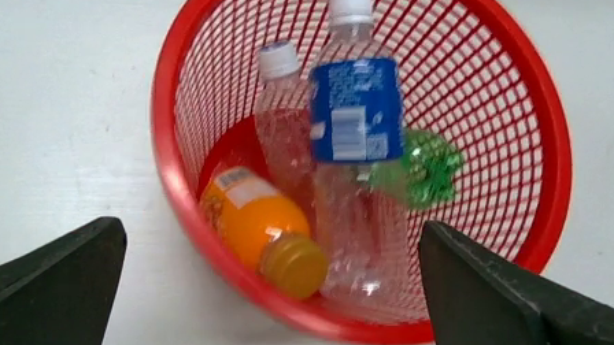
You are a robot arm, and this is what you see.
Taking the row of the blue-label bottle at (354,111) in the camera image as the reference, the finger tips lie below it.
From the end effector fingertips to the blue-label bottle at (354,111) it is 22.8 cm.
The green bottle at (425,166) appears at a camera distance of 42.4 cm.
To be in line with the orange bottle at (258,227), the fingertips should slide 1.7 cm left.
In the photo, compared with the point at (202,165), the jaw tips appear lower.
